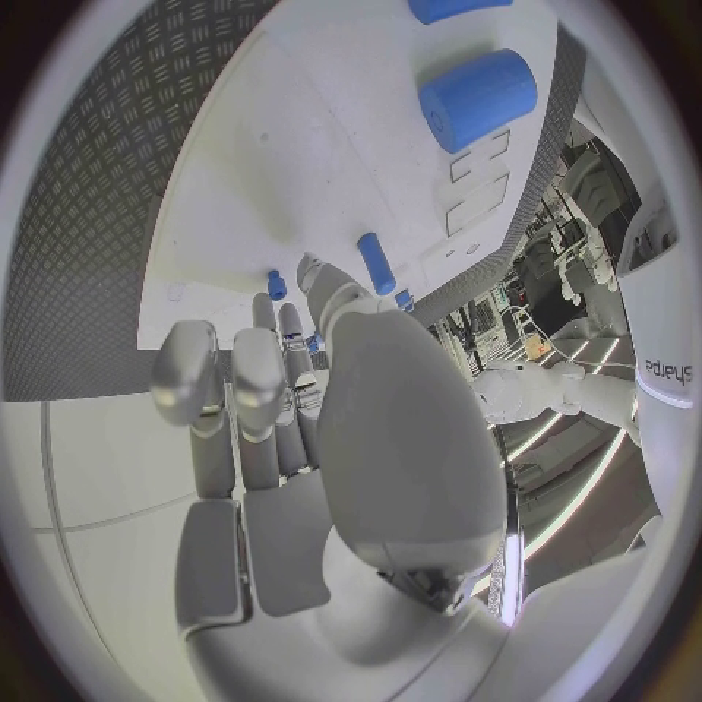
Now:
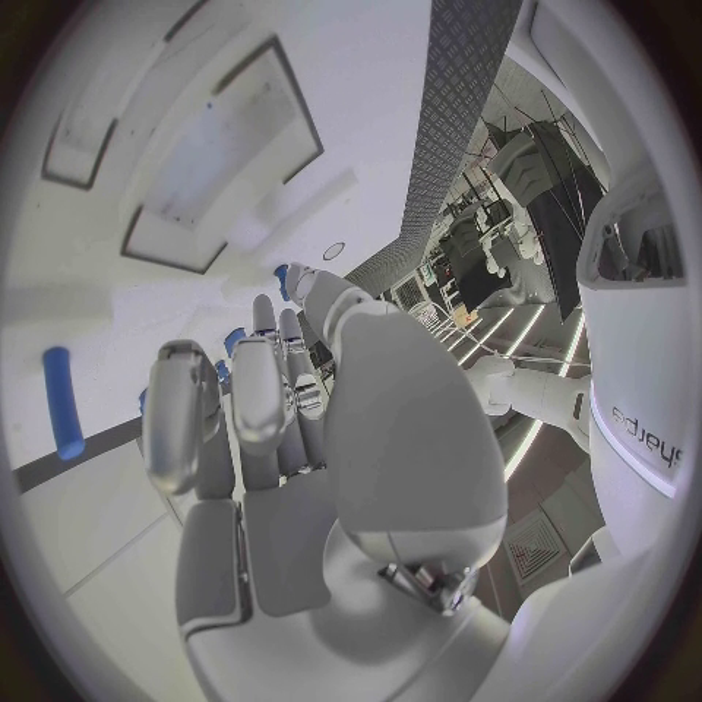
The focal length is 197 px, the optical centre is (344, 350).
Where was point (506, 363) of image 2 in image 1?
[578, 367]
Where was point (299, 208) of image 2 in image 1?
[472, 220]
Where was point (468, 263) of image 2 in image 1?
[543, 288]
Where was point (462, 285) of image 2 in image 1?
[536, 312]
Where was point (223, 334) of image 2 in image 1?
[397, 290]
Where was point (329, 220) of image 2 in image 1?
[478, 229]
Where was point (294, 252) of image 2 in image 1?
[458, 244]
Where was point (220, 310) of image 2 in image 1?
[411, 269]
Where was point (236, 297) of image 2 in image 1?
[422, 263]
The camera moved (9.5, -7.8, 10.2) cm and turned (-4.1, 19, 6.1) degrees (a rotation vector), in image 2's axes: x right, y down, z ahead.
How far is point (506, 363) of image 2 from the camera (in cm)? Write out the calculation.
Match in image 1: (578, 367)
Lens distortion: too large to triangulate
Estimated depth: about 36.7 cm
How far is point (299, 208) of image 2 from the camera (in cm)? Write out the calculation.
Match in image 1: (472, 220)
Lens distortion: too large to triangulate
Estimated depth: about 10.3 cm
